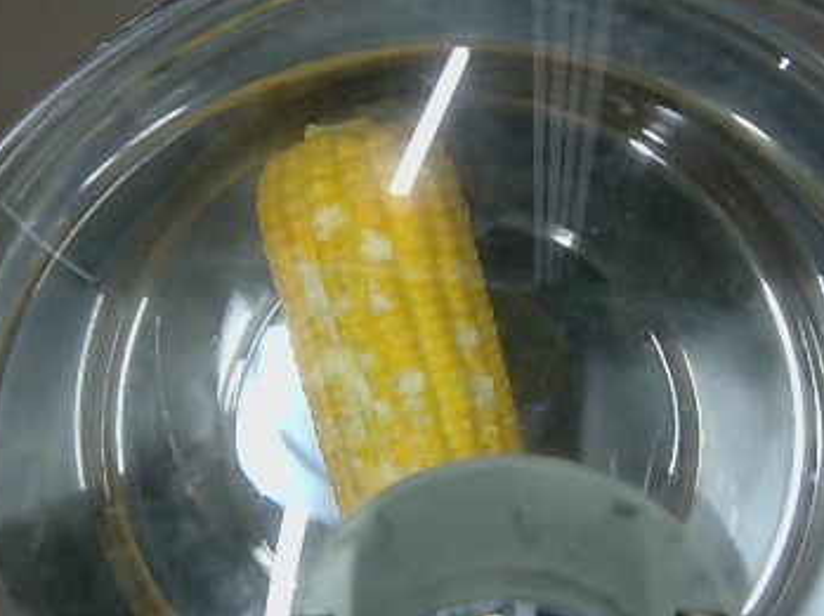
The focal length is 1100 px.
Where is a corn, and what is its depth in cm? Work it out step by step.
Pixel: (374, 267)
Opposite edges: (290, 330), (479, 278)
Size in the image = sqrt((479 - 290)**2 + (330 - 278)**2) = 196 px
Physical size ~ 4.7 cm
Depth = focal length * physical size / size in the image = 1100 * 4.7 / 196 = 26.4 cm
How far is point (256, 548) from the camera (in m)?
0.284
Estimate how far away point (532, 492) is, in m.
0.166
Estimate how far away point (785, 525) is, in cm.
27.3
